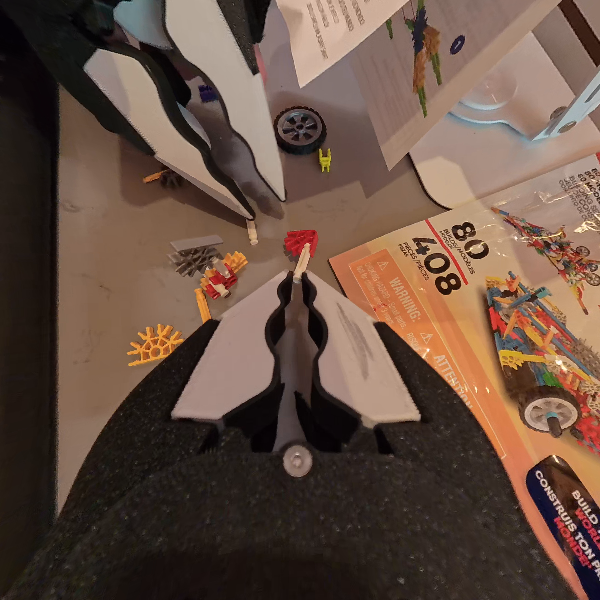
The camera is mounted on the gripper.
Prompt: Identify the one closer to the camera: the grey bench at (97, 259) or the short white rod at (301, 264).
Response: The short white rod

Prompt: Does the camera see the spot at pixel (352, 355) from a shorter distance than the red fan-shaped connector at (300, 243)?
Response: Yep

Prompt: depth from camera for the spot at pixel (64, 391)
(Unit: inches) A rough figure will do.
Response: Roughly 7 in

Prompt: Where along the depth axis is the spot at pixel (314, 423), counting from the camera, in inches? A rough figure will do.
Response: Roughly 7 in

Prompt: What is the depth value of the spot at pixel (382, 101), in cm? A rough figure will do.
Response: Roughly 16 cm

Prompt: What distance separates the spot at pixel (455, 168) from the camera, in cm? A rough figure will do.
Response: Roughly 21 cm

